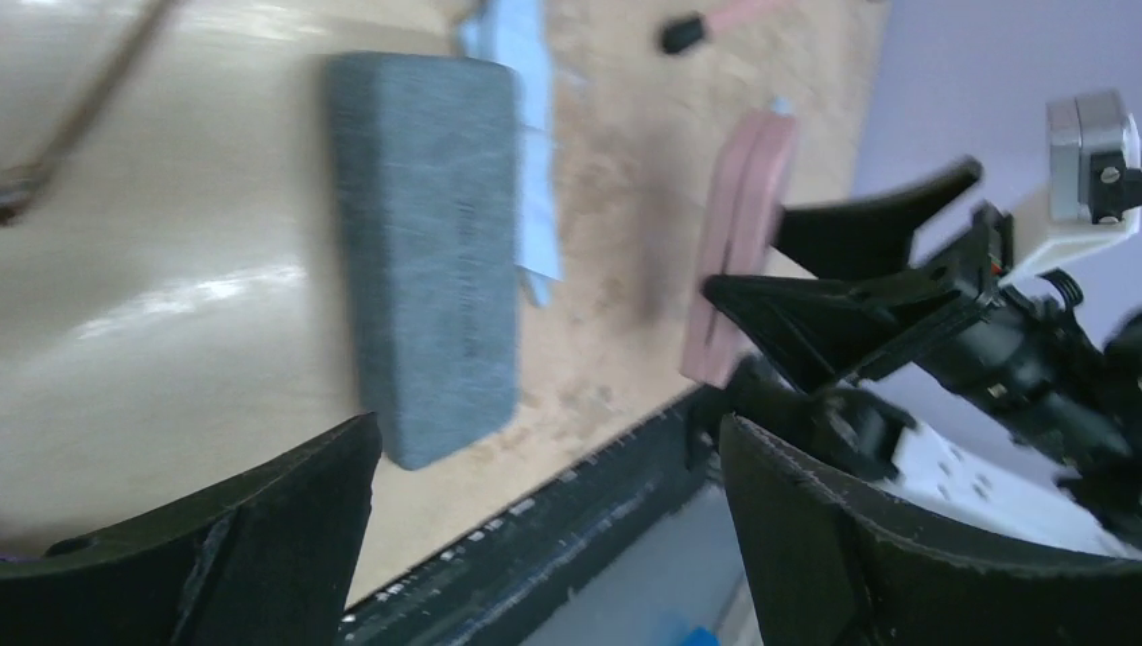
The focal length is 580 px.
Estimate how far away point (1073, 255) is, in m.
0.233
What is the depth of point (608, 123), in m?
0.324
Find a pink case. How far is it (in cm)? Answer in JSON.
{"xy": [754, 160], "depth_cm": 29.1}
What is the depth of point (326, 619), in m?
0.114
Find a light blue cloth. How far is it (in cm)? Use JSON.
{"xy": [501, 34], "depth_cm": 24.0}
